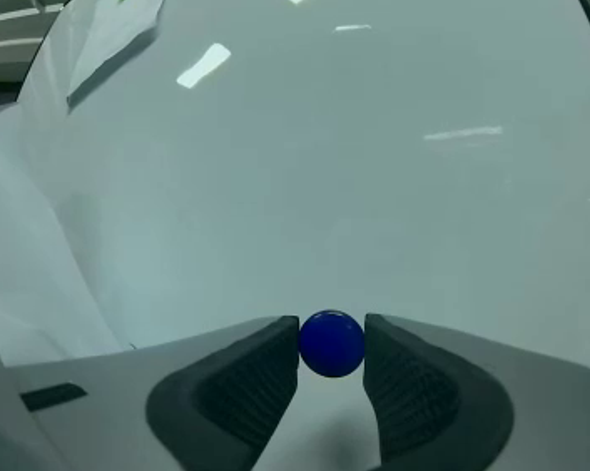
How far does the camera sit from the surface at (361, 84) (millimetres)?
Maybe 138 millimetres.
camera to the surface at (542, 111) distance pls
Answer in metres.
Maybe 0.097 metres.
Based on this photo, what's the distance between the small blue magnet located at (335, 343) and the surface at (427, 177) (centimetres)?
I'd say 9.7 centimetres.
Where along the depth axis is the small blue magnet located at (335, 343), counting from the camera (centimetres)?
That's 10.7 centimetres.
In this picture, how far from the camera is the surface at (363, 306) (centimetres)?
13.6 centimetres.
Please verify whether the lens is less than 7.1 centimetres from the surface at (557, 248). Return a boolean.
False
